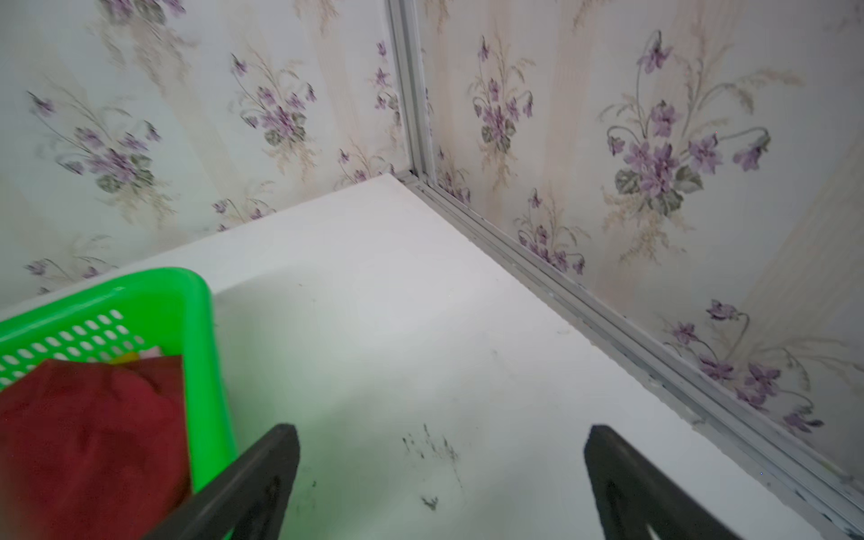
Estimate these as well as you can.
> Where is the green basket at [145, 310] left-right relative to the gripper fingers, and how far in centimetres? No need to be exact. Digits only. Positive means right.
-26
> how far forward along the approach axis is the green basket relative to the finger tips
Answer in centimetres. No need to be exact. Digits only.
16
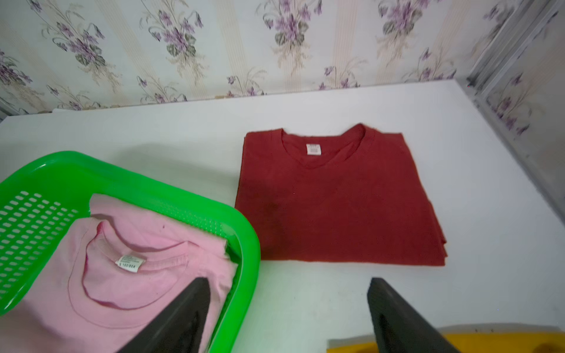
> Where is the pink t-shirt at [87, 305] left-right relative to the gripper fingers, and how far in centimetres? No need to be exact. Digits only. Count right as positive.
-25
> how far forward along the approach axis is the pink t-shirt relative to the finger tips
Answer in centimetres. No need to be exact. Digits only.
9
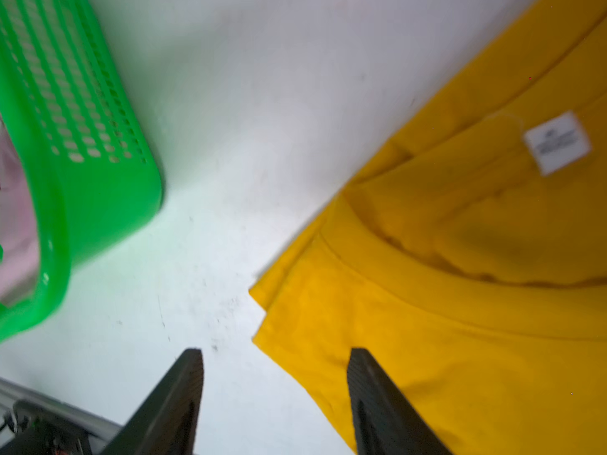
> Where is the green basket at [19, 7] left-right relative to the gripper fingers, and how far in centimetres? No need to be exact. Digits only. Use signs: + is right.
-15
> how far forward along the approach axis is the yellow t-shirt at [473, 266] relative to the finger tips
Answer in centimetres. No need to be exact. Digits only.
3
